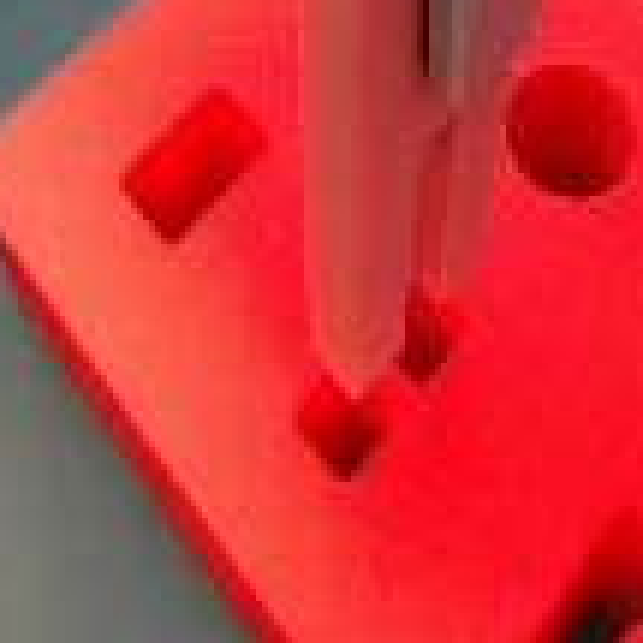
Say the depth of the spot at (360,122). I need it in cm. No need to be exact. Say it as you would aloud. Fourteen centimetres.
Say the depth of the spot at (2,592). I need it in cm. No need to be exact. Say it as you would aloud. Twenty-six centimetres.
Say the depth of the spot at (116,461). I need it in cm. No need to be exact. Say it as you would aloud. Twenty-eight centimetres.
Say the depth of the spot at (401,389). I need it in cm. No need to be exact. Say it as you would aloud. Twenty-two centimetres.
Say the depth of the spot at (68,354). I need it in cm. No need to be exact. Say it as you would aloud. Twenty-six centimetres.
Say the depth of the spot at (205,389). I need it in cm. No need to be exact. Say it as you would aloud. Twenty-three centimetres.
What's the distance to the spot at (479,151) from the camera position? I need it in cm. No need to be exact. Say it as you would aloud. Seventeen centimetres.
